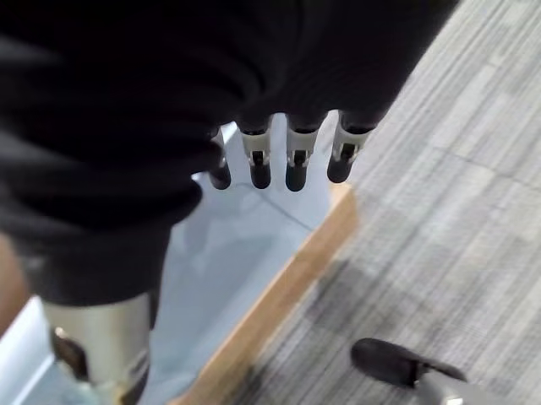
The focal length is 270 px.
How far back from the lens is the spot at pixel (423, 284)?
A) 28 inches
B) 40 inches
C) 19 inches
C
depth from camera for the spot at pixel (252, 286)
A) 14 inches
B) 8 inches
A
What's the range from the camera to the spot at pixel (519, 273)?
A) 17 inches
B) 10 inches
A
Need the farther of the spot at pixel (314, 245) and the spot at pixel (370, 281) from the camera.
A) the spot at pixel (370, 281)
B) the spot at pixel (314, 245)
A
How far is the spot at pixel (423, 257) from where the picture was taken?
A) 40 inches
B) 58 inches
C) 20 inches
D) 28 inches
C
